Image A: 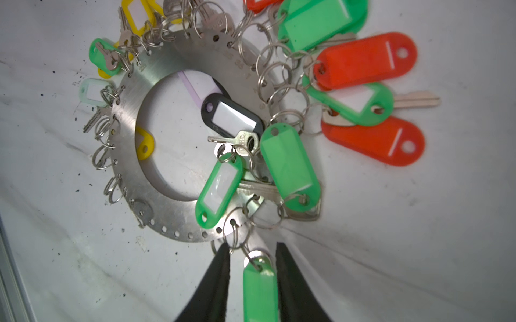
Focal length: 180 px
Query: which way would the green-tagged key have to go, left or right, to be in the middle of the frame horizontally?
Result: Left.
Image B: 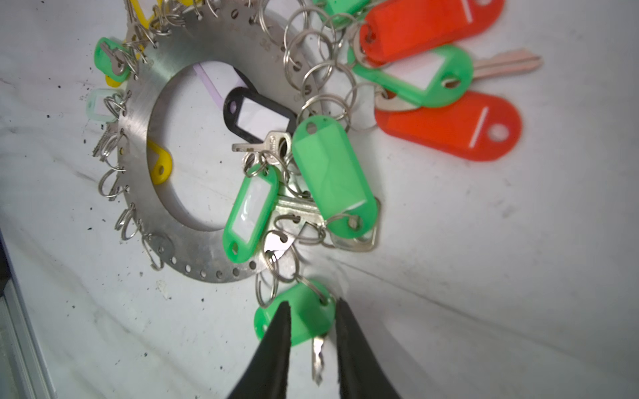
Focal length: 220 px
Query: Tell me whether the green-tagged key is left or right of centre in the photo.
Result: Left.
